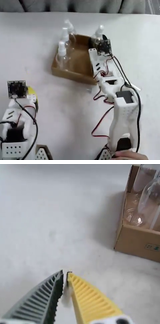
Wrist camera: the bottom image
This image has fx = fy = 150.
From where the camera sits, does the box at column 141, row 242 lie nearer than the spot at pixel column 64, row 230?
Yep.

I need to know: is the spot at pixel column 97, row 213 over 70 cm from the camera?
Nope.

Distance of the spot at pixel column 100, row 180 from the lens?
Approx. 32.3 cm.

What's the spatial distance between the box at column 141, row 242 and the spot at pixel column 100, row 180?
Approx. 18.7 cm.

